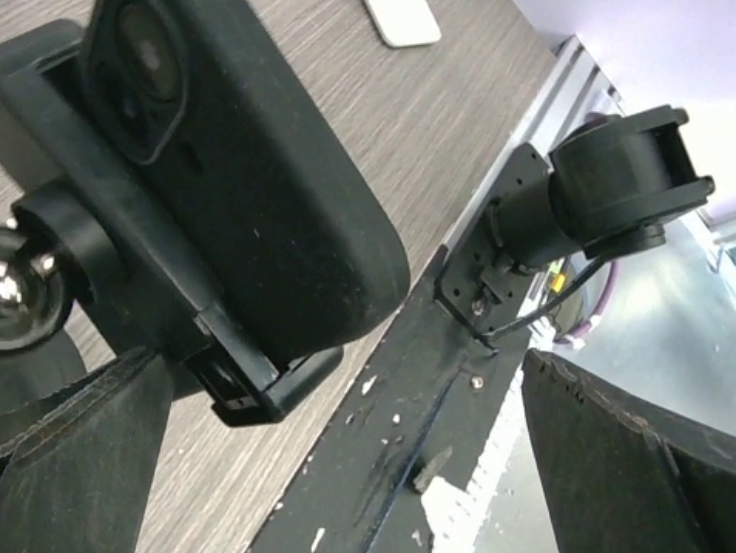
how far apart point (675, 487) and point (317, 326)
Report lengths in inches. Round it. Just the number.
Answer:
3
Checking: how far is point (249, 139) from point (508, 291)? Report lengths in inches. Round it. Just the number.
Answer:
15
checking depth order, point (317, 326) or point (675, 487) nearer the camera?
Answer:
point (675, 487)
